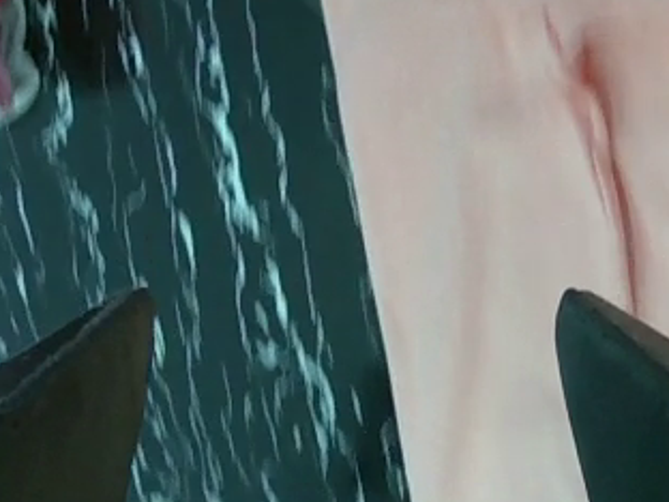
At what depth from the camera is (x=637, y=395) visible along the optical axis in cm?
10.7

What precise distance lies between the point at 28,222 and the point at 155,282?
15.4cm

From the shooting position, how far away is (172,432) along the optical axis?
548 millimetres

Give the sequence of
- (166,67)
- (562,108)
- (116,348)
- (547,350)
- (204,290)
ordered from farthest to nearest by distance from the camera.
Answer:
(204,290)
(166,67)
(547,350)
(562,108)
(116,348)

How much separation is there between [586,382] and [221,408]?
0.39 metres

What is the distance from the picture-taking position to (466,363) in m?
0.34

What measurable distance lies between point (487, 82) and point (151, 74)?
0.688 feet

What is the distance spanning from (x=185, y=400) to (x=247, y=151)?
0.19 m

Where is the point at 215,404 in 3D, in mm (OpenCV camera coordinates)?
(-69, 89, 498)

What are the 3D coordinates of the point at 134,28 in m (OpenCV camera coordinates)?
(-0.104, -0.115, 0.433)

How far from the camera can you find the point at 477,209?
1.028 feet

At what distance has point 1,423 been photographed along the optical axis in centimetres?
9.1

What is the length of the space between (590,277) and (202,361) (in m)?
0.27

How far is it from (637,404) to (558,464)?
233 millimetres

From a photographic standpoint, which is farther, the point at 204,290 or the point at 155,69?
the point at 204,290

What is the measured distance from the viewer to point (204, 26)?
39.1cm

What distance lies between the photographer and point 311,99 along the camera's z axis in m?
0.36

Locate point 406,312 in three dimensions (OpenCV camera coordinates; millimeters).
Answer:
(31, 26, 359)

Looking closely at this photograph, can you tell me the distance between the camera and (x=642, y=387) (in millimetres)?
105

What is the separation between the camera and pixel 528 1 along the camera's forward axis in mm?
269

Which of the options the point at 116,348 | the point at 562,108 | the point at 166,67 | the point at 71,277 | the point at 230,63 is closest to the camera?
the point at 116,348

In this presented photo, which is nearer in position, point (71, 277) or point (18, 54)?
point (18, 54)

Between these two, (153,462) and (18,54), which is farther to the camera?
(153,462)
